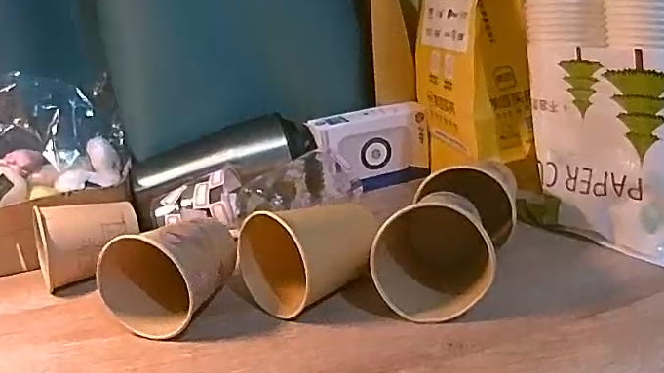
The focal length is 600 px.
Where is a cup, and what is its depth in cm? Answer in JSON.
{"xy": [154, 302], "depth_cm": 38.5}
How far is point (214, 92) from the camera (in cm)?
45.1
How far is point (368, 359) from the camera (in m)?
0.31
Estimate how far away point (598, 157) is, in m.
0.37
